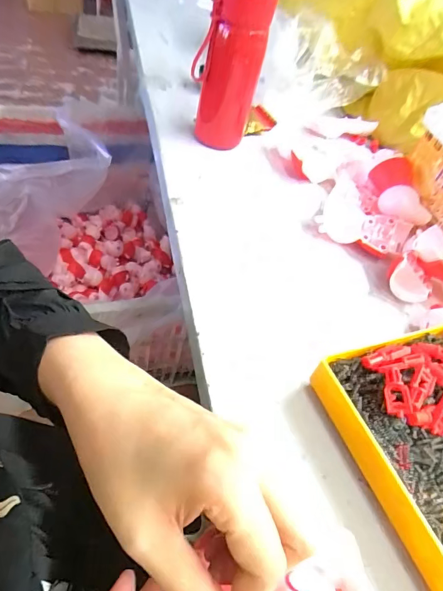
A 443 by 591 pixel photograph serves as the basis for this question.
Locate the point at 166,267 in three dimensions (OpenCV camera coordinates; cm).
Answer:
(-18.5, -8.2, 121.8)

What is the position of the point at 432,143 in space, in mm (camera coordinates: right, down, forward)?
(249, -176, 501)

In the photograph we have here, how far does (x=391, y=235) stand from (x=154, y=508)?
0.418m

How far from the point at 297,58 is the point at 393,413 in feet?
1.782

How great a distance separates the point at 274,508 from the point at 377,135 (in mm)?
675

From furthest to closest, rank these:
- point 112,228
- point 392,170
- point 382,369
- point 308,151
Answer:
1. point 112,228
2. point 308,151
3. point 392,170
4. point 382,369

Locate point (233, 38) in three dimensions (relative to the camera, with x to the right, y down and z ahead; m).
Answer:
(0.010, -0.299, 0.488)

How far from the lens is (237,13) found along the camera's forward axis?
0.459 metres

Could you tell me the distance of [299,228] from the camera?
49.0 cm

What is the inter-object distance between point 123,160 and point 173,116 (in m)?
0.891

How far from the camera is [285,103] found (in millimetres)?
628

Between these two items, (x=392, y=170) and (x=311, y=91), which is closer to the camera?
(x=392, y=170)

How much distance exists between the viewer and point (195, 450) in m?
0.146

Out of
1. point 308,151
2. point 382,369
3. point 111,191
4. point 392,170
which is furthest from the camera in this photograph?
point 111,191

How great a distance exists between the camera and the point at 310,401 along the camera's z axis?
1.057 ft

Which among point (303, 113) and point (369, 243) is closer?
point (369, 243)

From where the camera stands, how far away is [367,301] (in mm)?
469

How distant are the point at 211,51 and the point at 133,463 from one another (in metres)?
0.519

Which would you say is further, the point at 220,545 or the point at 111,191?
the point at 111,191

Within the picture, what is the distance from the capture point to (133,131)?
139.4cm

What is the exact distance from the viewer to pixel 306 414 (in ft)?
1.034

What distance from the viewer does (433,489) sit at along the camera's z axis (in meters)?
0.270

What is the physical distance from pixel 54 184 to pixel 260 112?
1.737ft
